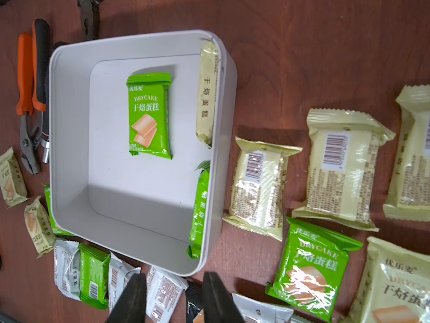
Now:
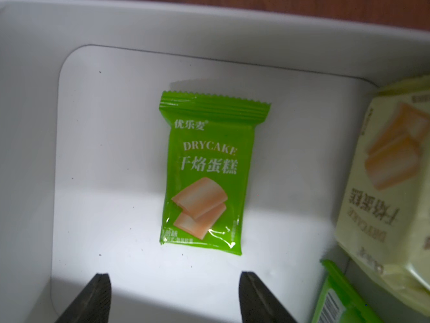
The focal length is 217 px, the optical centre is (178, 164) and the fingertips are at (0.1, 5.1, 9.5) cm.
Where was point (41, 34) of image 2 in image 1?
[77, 59]
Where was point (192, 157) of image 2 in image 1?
[138, 104]
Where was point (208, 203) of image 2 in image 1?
[148, 127]
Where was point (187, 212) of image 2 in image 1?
[139, 133]
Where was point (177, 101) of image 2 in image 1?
[132, 79]
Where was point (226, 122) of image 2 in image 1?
[151, 85]
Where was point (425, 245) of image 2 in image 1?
[202, 115]
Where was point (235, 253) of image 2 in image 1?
[168, 157]
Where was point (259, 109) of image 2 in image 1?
[163, 76]
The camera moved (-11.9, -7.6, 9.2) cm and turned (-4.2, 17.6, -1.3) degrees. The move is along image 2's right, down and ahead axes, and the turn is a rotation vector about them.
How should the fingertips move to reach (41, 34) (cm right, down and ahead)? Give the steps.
Match in image 1: (77, 59)
Lens distortion: small
Without the rotation = (77, 59) rotated by (4.2, -17.6, 1.3) degrees = (-26, 7)
Shift in x = -26 - 41 = -67 px
Pixels from centre = -26 - 178 = -204 px
Depth = (focal length * move right - pixels from centre * move ahead) / shift = (217 * (-11.9) - (-204) * 9.2) / (-67) = (-2582.3 - (-1876.8)) / (-67) = -705.5 / (-67) = 10.5 cm
Right of the camera ≈ -6.7 cm
Down from the camera ≈ -5.9 cm
Offset = (right, down, depth) - fingertips = (-6.7, -5.9, 10.5) - (0.1, 5.1, 9.5) = (-6.8, -11.0, 1.0) cm
Between the fingers? no
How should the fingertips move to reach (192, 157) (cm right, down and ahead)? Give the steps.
Match in image 1: (138, 104)
Lens distortion: small
Without the rotation = (138, 104) rotated by (4.2, -17.6, 1.3) degrees = (62, 76)
Shift in x = 62 - 192 = -130 px
Pixels from centre = 62 - 178 = -116 px
Depth = (focal length * move right - pixels from centre * move ahead) / shift = (217 * (-11.9) - (-116) * 9.2) / (-130) = (-2582.3 - (-1067.2)) / (-130) = -1515.1 / (-130) = 11.7 cm
Right of the camera = (x - centre x) * depth / focal length = (192 - 178) * 11.7 / 217 = 0.8 cm
Down from the camera = (y - centre y) * depth / focal length = (157 - 164) * 11.7 / 217 = -0.4 cm
Offset = (right, down, depth) - fingertips = (0.8, -0.4, 11.7) - (0.1, 5.1, 9.5) = (0.7, -5.5, 2.2) cm
Between the fingers? no
